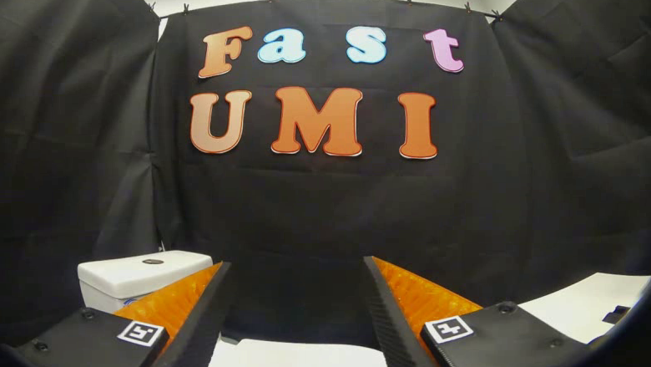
Distance from camera to point (189, 13): does it exceed 300 centimetres? Answer yes or no. Answer: No.
What is the distance between the camera and point (278, 296)? A rough figure will do. Spell it out. Answer: One hundred seventeen centimetres.
the depth at point (263, 167)? A rough figure will do. Spell it out. Answer: One hundred twenty centimetres.
How much distance lies between point (278, 296) and point (300, 318), point to point? A rough figure will do. Spell it out. Answer: Sixteen centimetres.
For the log: distance between point (189, 13) and point (148, 77)? A rough figure will do. Spell it out. Answer: Sixty centimetres.
how far between point (305, 311) and point (263, 167)
A rough figure will do. Spell it out. Answer: Seventy-nine centimetres.
What's the distance to point (148, 77) from the camera position? A rough figure will do. Spell it out. Answer: One hundred eighteen centimetres.
Quick one: depth of point (438, 247)? A rough figure will do. Spell it out. Answer: One hundred twelve centimetres.
